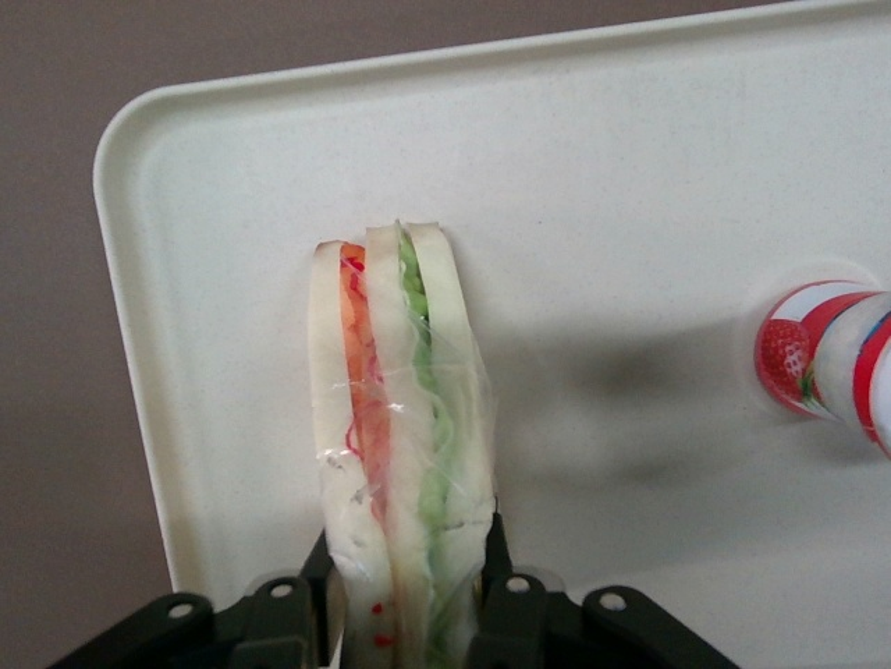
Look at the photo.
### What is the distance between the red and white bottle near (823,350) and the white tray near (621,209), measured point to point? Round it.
8 cm.

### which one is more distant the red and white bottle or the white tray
The white tray.

